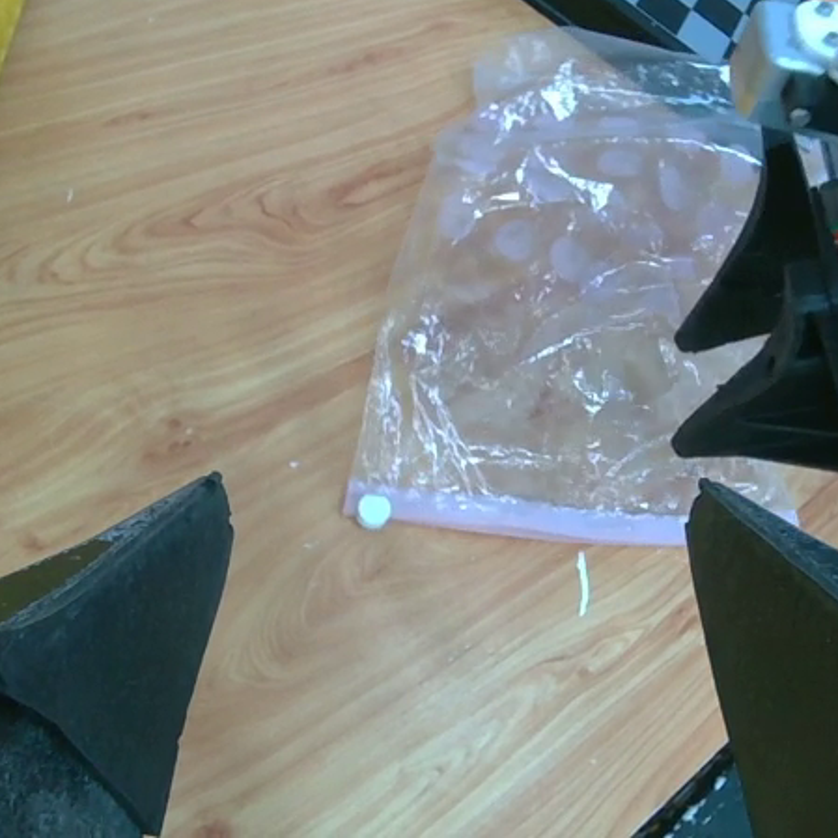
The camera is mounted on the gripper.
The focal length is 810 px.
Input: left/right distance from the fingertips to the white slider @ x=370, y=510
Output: 4.6 cm to the left.
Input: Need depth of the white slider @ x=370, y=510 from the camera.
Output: About 39.3 cm.
